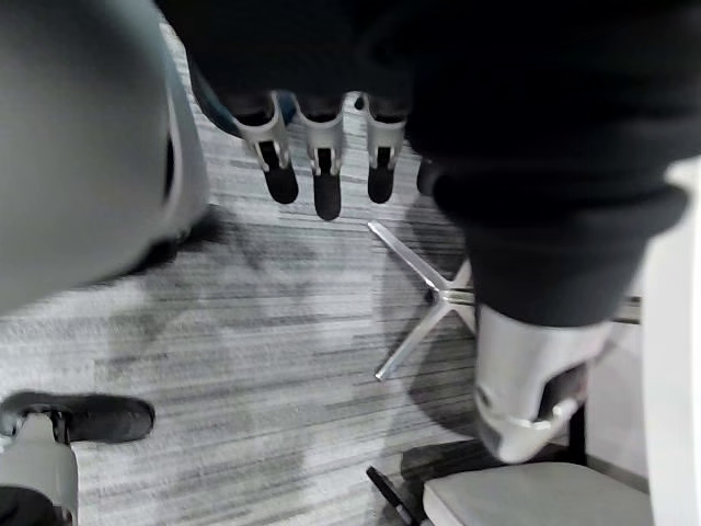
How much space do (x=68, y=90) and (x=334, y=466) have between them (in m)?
0.699

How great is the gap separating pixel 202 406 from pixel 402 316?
0.414 meters

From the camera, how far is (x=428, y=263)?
75.9cm

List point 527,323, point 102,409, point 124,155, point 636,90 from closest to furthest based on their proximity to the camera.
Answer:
point 636,90
point 527,323
point 124,155
point 102,409

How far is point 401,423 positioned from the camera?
2.367ft

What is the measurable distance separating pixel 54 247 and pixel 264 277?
1.497 ft

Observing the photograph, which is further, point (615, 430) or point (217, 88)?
point (615, 430)

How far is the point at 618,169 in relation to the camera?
4.3 centimetres

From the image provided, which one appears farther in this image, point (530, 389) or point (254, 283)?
point (254, 283)

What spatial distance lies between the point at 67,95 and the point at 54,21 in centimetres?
2.2

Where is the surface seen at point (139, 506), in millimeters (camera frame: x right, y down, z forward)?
(-342, 360, 508)

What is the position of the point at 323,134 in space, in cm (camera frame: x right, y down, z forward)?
(-1.5, -5.5, 13.2)

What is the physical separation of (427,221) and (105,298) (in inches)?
24.15

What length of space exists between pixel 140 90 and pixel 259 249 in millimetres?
458

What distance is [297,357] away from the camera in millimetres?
621

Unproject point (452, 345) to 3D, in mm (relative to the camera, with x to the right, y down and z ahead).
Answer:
(217, 174, 788)

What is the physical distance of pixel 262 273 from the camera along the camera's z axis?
1.948ft

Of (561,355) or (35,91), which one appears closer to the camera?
(561,355)

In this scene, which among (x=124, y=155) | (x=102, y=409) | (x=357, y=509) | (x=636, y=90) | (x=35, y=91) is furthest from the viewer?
(x=357, y=509)

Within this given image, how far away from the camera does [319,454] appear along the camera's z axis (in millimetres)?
638

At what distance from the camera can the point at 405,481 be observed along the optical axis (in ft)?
2.372

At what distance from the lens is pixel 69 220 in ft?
0.457

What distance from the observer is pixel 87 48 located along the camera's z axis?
114 millimetres
